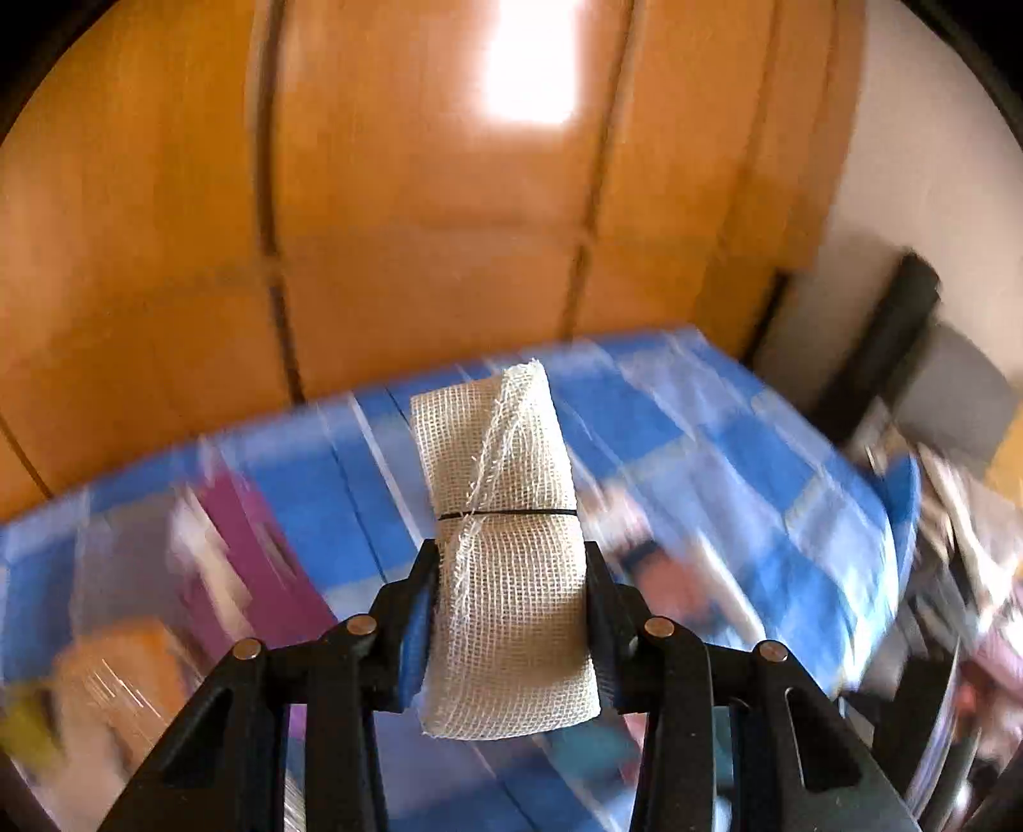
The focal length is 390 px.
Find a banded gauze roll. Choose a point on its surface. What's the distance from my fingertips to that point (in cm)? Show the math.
Where the fingertips would meet: at (507, 549), depth ~ 13.1 cm
Banded gauze roll: at (509, 668), depth ~ 9.2 cm
Ahead = object depth - fingertip depth = 9.2 - 13.1 = -3.9 cm
Right of the fingertips ~ 0.1 cm
Down from the fingertips ~ 2.4 cm
Distance = sqrt(ahead**2 + right**2 + down**2) = sqrt((-3.9)**2 + 0.1**2 + 2.4**2) = 4.6 cm
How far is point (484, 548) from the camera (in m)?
0.112
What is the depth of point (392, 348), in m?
0.437
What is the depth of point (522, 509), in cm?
12.1
